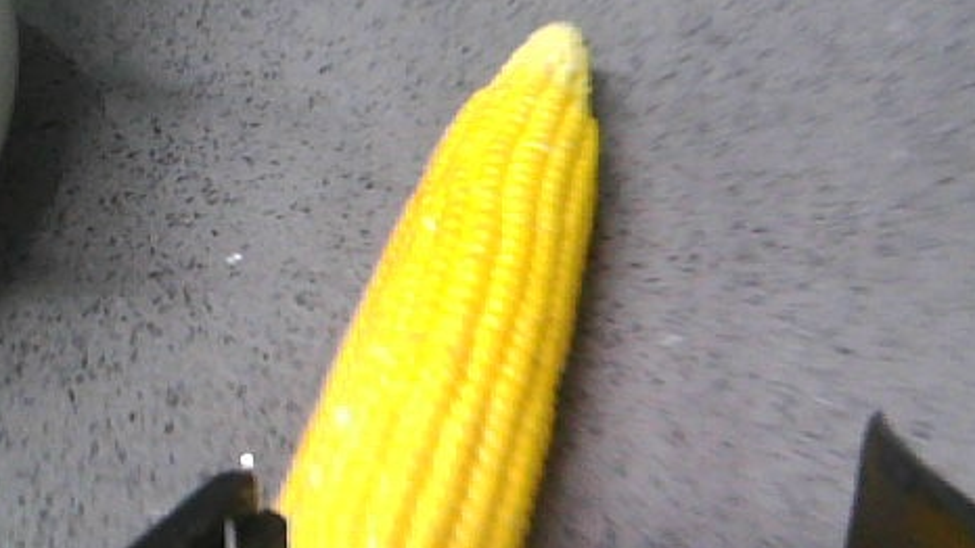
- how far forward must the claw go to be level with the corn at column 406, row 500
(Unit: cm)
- ~7.2 cm
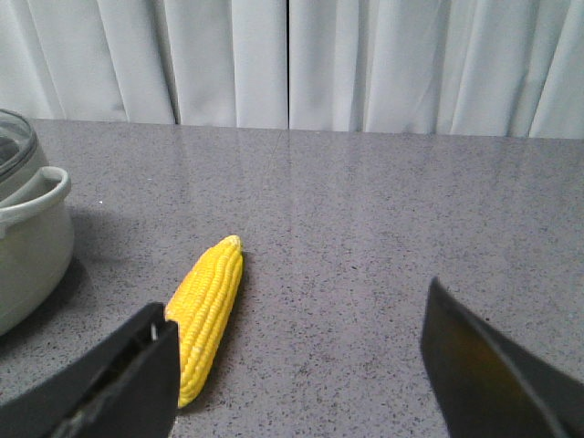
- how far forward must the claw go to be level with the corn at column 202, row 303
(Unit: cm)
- ~20.2 cm
